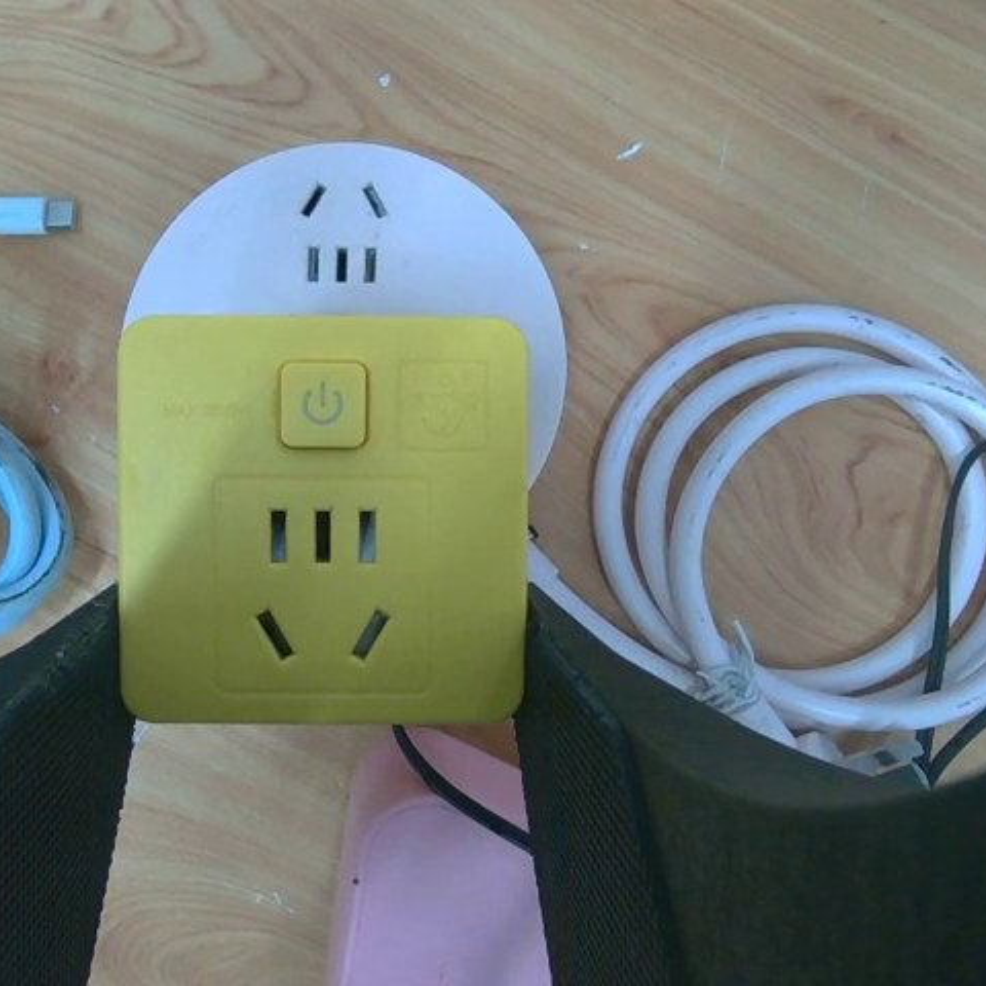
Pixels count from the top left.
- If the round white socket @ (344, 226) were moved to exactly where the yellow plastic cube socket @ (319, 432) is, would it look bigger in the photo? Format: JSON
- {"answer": "yes"}
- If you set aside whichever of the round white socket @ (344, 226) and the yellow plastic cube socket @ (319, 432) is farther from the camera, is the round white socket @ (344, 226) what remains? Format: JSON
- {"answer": "no"}
